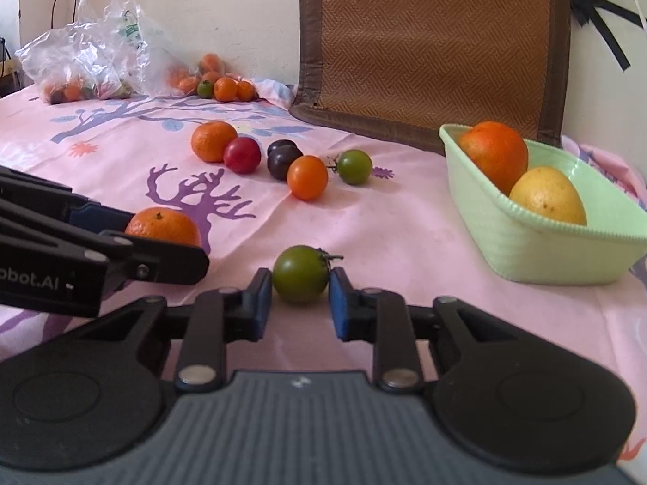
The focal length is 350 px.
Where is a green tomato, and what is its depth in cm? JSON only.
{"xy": [301, 274], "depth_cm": 14.1}
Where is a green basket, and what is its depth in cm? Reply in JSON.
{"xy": [537, 249], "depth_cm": 15.7}
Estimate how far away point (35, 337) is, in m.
0.118
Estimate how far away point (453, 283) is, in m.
0.179
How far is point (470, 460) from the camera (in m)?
0.033
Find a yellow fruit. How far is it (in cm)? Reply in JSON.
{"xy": [546, 196], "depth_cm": 17.0}
